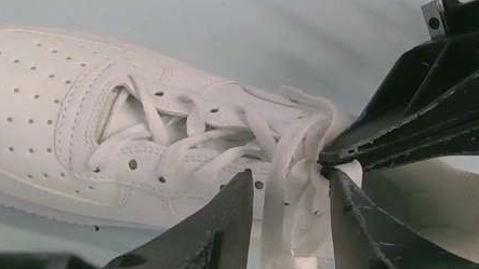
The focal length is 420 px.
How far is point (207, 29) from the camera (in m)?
0.28
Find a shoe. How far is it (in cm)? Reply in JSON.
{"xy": [85, 129], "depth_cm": 17.0}
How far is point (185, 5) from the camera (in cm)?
28.1
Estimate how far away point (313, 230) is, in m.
0.17
